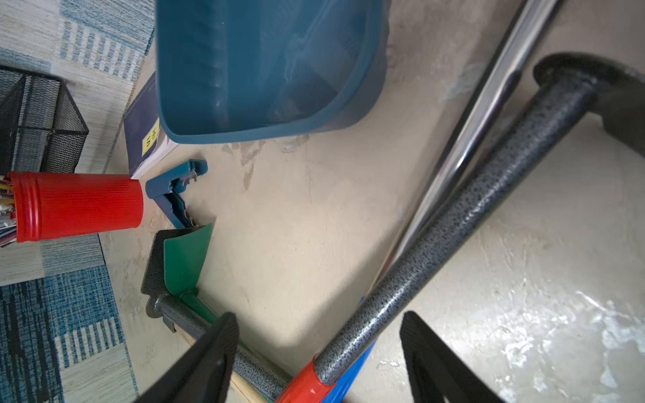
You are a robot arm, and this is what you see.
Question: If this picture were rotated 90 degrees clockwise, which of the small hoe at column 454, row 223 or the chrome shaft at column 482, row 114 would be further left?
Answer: The small hoe

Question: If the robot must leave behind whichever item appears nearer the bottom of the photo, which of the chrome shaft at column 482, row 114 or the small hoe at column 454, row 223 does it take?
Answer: The chrome shaft

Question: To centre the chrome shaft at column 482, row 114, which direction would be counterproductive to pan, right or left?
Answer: Left

